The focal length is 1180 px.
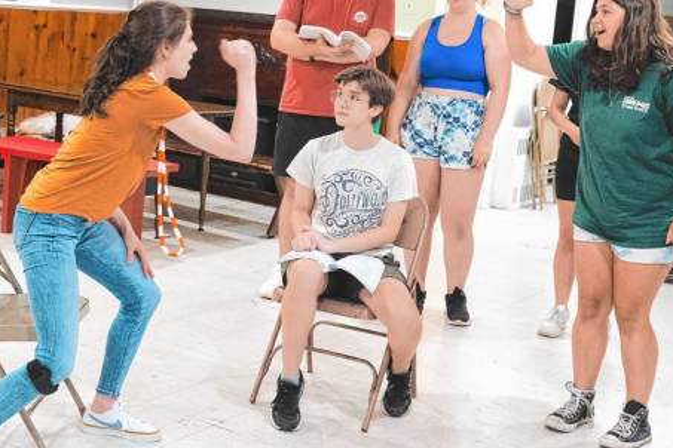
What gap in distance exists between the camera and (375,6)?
491 centimetres

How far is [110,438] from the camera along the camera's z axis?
140 inches

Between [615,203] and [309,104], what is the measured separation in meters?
1.66

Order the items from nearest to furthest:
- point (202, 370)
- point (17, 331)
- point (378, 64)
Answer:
point (17, 331), point (202, 370), point (378, 64)

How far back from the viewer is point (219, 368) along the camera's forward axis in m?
4.36

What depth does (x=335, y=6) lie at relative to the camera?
4.90 m

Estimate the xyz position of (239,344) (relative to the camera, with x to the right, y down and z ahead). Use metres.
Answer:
(-0.38, 0.48, 4.68)

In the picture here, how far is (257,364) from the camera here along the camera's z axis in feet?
14.6

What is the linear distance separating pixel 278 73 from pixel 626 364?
4750 millimetres

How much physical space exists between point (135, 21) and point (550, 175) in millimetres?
6770

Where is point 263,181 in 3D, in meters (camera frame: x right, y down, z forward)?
(-0.49, -0.29, 7.98)

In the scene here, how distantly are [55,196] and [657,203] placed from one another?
1.77 m

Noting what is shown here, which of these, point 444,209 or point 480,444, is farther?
point 444,209

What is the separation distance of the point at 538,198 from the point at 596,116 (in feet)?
18.3

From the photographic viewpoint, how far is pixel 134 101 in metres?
3.11

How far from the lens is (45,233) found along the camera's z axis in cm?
311

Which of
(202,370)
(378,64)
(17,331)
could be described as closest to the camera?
(17,331)

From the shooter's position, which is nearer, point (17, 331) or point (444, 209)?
point (17, 331)

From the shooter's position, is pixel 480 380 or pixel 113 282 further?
pixel 480 380

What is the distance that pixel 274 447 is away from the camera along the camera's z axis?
11.9 feet

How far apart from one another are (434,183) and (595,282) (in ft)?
4.48

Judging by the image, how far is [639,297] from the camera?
12.0 ft

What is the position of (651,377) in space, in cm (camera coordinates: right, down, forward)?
(101, 49, 381)
